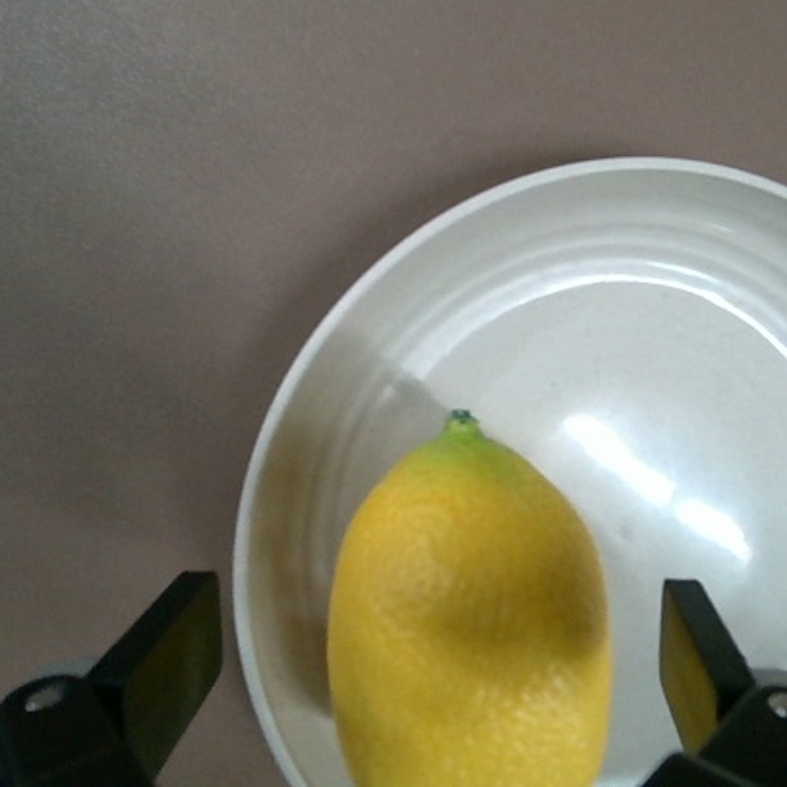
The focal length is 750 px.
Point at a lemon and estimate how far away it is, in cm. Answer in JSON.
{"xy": [468, 608], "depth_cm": 13.9}
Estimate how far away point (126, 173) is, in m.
0.183
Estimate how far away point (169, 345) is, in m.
0.186
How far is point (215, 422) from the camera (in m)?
0.189
